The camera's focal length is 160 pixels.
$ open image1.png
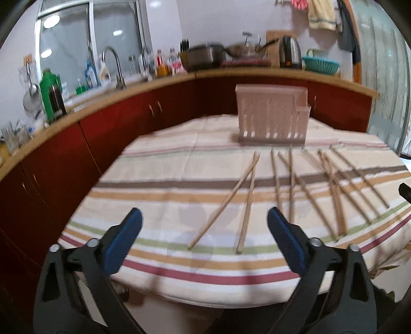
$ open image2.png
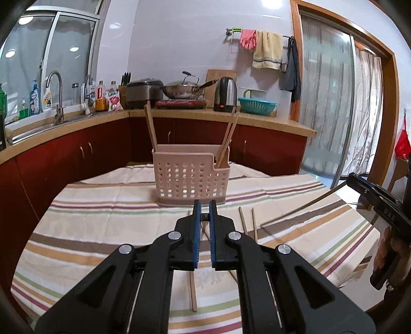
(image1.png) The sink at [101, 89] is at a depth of 36.8 in.
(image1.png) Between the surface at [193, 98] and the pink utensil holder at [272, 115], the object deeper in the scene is the surface at [193, 98].
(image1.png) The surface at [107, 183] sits 13.4 in from the camera.
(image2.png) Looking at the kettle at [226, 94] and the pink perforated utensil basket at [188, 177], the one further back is the kettle.
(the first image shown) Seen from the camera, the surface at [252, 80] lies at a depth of 29.8 in.
